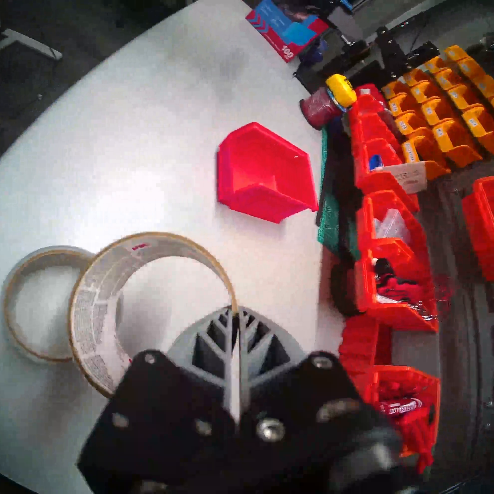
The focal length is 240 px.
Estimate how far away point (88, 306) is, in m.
0.140
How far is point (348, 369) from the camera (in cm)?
37.7
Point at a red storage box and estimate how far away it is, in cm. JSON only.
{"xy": [265, 174], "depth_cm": 42.5}
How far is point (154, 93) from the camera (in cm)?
33.0
